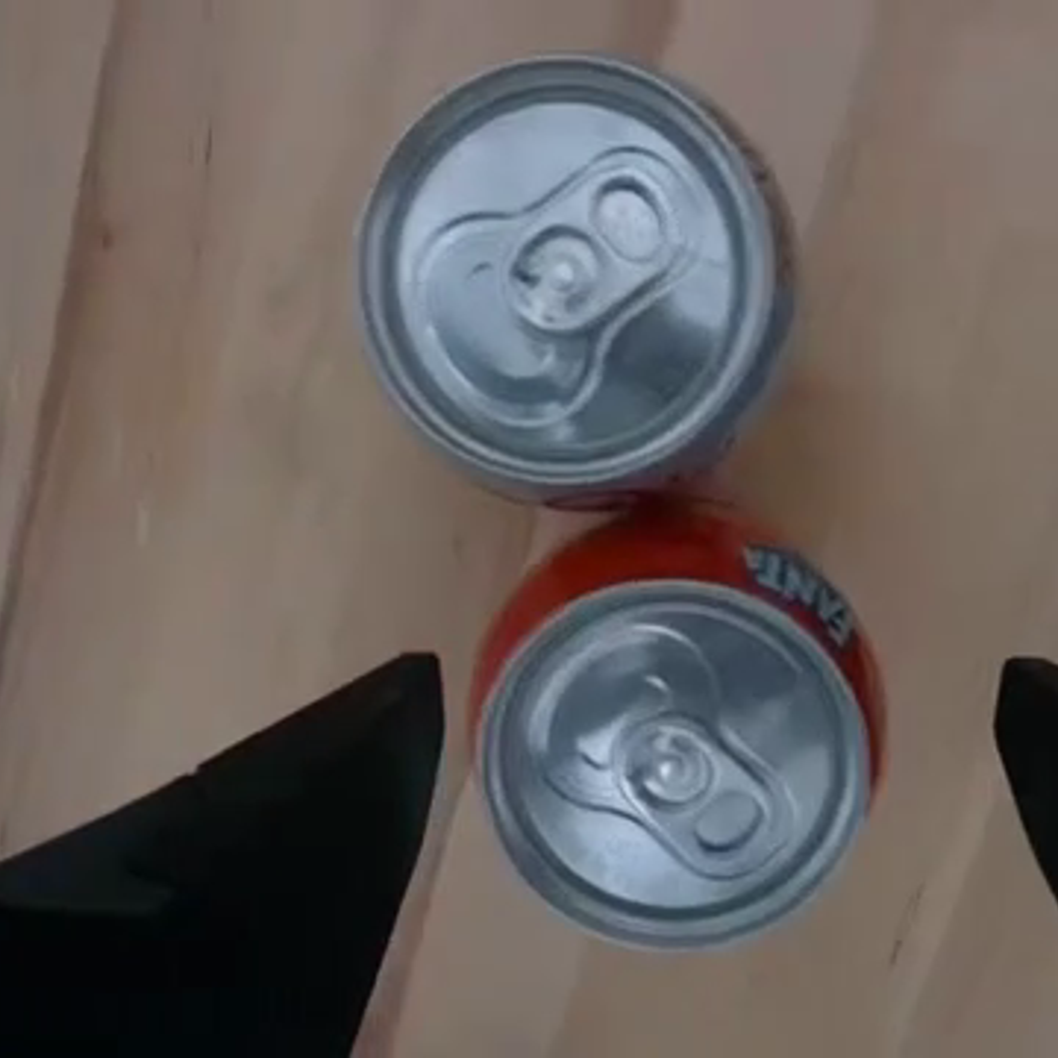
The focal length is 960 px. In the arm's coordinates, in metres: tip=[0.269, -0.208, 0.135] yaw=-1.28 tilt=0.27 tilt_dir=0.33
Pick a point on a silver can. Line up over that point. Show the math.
Silver can: at (574, 280)
Going straight down, the gripper lands at: (718, 666)
Offset right in the picture ≈ -0.018 m
Offset up in the picture ≈ 0.051 m
Picture right, in the arm's axes = (cos(yaw), sin(yaw)) = (cos(-1.28), sin(-1.28)) = (0.287, -0.958)
Picture up, in the arm's axes = (-sin(yaw), cos(yaw)) = (0.958, 0.287)
Move = offset right × picture right + offset up × picture up = -0.018 × (0.287, -0.958) + 0.051 × (0.958, 0.287) = (0.044, 0.032) m
New position = tip + move = (0.269, -0.208) + (0.044, 0.032) = (0.313, -0.176) m
Length of the move = √(0.044² + 0.032²) = 0.054 m
Already lined up (within 0.02 m)? 0.054 ≥ 0.02, so no
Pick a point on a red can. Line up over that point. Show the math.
Red can: at (680, 733)
Going straight down, the gripper lands at: (718, 666)
Offset right in the picture ≈ -0.005 m
Offset up in the picture ≈ -0.009 m
Picture right, in the arm's axes = (cos(yaw), sin(yaw)) = (cos(-1.28), sin(-1.28)) = (0.287, -0.958)
Picture up, in the arm's axes = (-sin(yaw), cos(yaw)) = (0.958, 0.287)
Move = offset right × picture right + offset up × picture up = -0.005 × (0.287, -0.958) + (-0.009) × (0.958, 0.287) = (-0.010, 0.002) m
New position = tip + move = (0.269, -0.208) + (-0.010, 0.002) = (0.259, -0.206) m
Length of the move = √((-0.010)² + 0.002²) = 0.010 m
Already lined up (within 0.02 m)? 0.010 < 0.02, so yes
